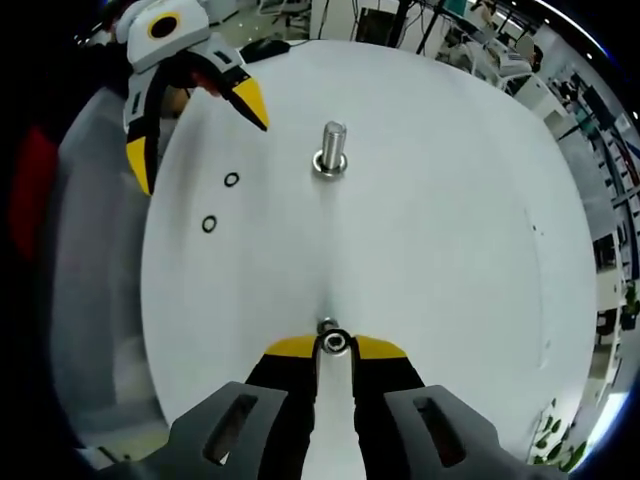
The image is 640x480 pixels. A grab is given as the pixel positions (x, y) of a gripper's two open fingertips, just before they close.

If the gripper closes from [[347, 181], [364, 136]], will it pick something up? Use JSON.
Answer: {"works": false, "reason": "slips"}

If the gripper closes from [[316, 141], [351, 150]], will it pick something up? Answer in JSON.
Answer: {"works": true}

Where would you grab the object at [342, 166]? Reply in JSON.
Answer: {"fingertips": [[310, 148], [353, 154]]}

